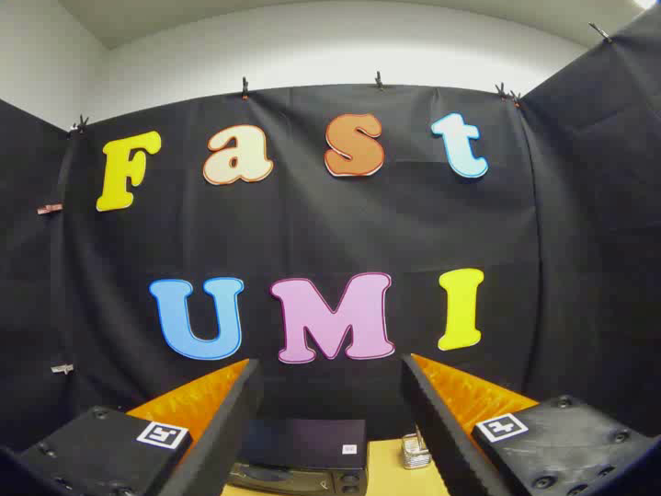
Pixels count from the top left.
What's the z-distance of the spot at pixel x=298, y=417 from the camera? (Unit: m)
0.839 m
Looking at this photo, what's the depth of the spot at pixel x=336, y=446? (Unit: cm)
55.7 cm
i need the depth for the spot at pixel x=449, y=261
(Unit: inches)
36.3 in
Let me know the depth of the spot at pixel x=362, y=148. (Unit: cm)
97.0 cm
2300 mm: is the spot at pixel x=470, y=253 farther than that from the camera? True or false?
False
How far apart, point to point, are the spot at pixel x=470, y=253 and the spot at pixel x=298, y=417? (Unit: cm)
84.1 cm
